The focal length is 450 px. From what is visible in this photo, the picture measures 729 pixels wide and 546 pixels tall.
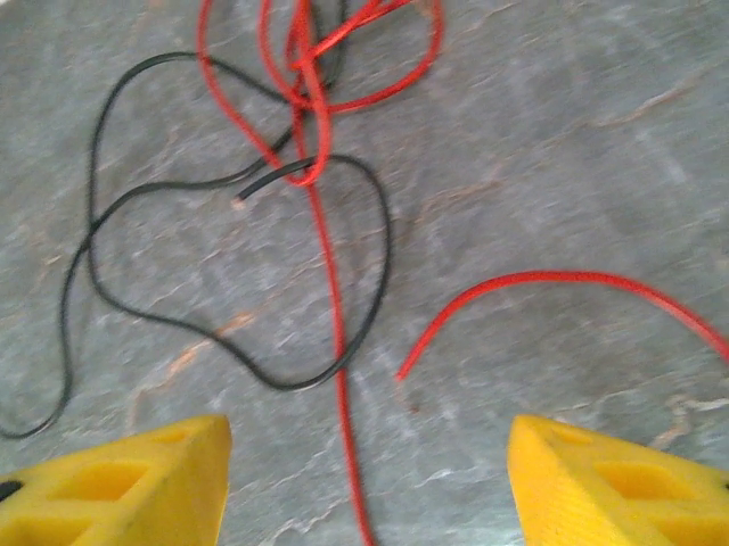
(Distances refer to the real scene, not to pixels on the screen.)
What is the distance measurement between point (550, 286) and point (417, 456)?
7.5 centimetres

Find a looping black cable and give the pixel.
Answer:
[171, 185]

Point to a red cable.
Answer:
[325, 228]

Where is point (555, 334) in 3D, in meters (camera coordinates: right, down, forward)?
(0.060, 0.021, 0.143)

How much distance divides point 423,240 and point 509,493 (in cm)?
9.0

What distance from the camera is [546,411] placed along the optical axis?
14.3 centimetres

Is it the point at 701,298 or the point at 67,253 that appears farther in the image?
the point at 67,253

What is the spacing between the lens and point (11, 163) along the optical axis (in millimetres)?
252

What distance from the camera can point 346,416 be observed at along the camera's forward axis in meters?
0.167

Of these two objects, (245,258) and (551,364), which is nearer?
(551,364)

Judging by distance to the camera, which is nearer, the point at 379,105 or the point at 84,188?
the point at 379,105

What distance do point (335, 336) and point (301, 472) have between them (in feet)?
0.183

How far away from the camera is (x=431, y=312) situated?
0.159 meters

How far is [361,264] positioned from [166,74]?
5.45 inches

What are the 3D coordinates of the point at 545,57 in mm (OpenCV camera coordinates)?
(59, -72, 149)

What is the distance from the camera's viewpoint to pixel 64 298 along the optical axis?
0.747 feet

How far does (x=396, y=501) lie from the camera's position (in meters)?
0.159

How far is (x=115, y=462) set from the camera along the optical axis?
71 millimetres

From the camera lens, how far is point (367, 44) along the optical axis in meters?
0.174
